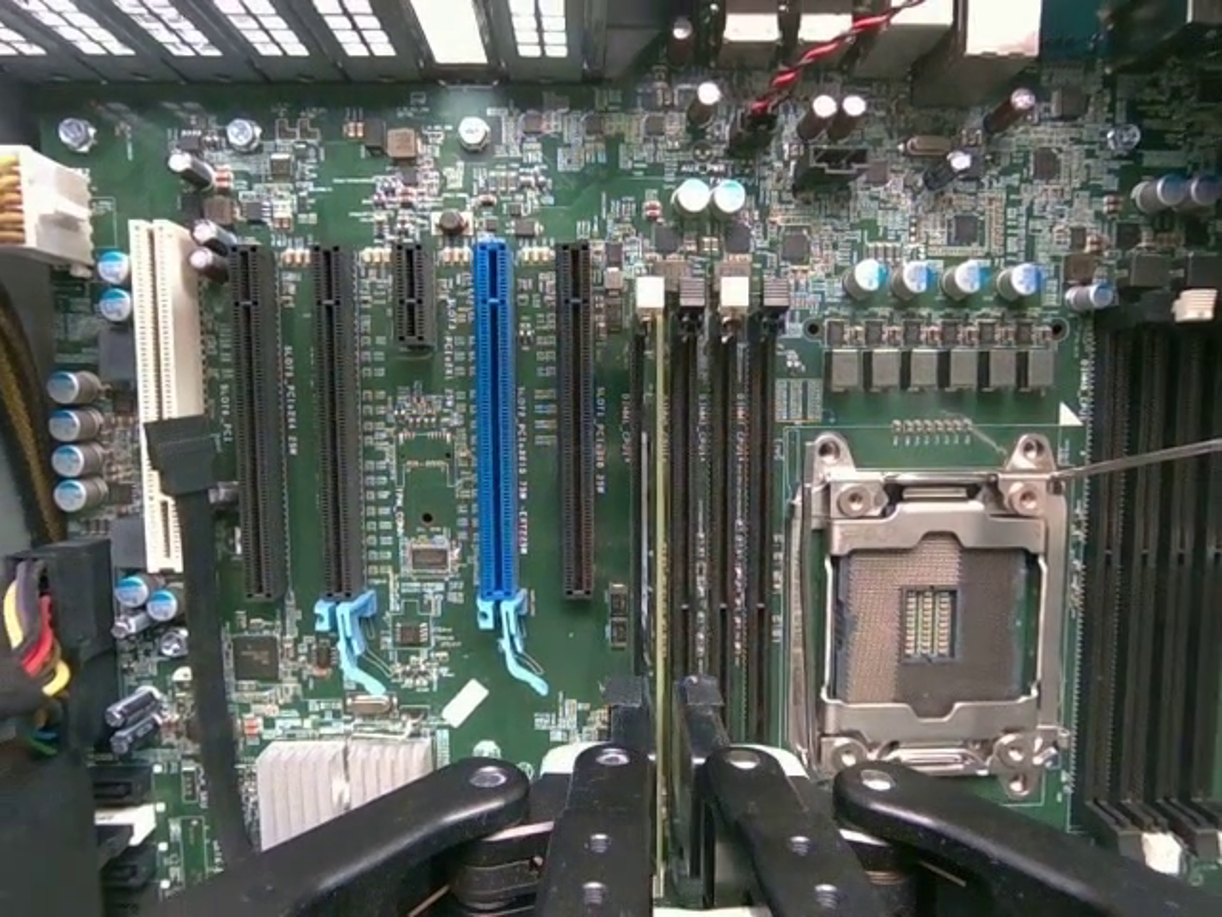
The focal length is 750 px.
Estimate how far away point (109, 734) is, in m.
0.196
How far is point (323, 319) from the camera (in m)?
0.188
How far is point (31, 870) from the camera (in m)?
0.160
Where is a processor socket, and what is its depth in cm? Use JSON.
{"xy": [936, 644], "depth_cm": 20.5}
